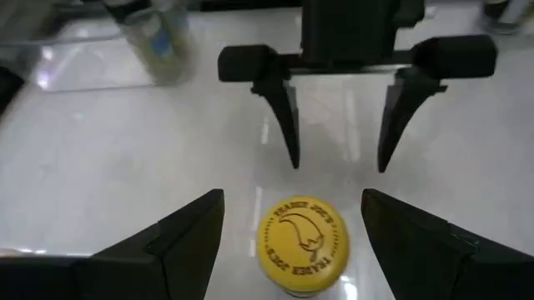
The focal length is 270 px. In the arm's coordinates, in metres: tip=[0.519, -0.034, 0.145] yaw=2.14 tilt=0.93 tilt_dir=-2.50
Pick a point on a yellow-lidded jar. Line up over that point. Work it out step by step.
Yellow-lidded jar: pixel (304, 237)
Where the gripper would land: (295, 224)
Error right in the picture ≈ 0.005 m
Error up in the picture ≈ -0.008 m
Picture right, in the arm's axes = (cos(yaw), sin(yaw)) = (cos(2.14), sin(2.14)) = (-0.539, 0.842)
Picture up, in the arm's axes = (-sin(yaw), cos(yaw)) = (-0.842, -0.539)
Move = error right · picture right + error up · picture up = 0.005 · (-0.539, 0.842) + (-0.008) · (-0.842, -0.539) = (0.004, 0.009) m
Goal = tip + move = (0.519, -0.034) + (0.004, 0.009) = (0.523, -0.025) m
Distance to move = √(0.004² + 0.009²) = 0.010 m
Lined up to begin with (within 0.02 m)? 0.010 < 0.02, so yes
